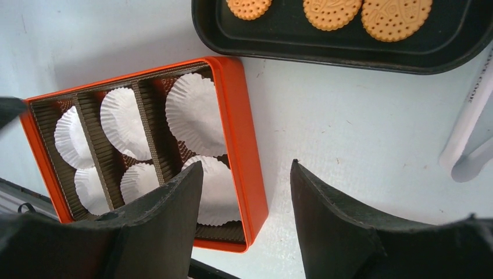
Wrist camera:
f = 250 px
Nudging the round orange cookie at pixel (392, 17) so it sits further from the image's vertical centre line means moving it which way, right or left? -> right
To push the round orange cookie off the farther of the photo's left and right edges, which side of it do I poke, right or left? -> right
